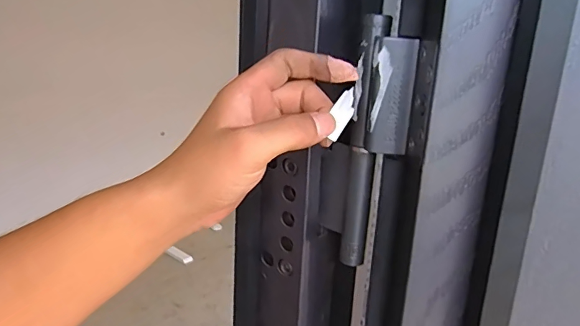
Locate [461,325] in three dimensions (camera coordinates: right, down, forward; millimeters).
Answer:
(119, 113, 310)

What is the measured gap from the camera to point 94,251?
0.283m

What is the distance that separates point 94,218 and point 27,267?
55 millimetres

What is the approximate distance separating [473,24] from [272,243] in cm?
25.3

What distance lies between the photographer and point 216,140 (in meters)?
0.271

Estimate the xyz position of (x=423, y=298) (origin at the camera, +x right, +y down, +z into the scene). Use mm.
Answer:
(92, 94, 308)

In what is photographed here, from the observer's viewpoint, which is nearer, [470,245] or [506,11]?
[506,11]

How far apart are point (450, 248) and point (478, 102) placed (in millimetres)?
98

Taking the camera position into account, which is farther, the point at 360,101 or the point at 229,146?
the point at 360,101

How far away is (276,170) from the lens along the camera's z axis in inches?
15.65

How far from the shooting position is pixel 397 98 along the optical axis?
12.86 inches

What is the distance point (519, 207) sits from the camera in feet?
0.840

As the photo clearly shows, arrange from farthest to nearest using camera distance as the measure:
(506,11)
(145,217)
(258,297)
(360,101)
(258,297) → (360,101) → (145,217) → (506,11)

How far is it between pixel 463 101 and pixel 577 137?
6.4 cm

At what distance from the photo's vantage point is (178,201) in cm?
27.8

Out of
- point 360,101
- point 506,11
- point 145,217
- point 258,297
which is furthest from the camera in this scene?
point 258,297

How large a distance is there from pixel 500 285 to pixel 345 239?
0.454 ft

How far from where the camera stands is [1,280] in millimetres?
283

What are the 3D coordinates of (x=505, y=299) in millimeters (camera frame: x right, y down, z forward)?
(129, 82, 269)

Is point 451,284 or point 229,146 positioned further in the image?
point 451,284

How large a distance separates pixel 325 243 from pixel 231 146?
0.187 meters

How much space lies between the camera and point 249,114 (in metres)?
0.296

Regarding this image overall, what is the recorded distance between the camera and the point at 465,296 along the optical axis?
305mm
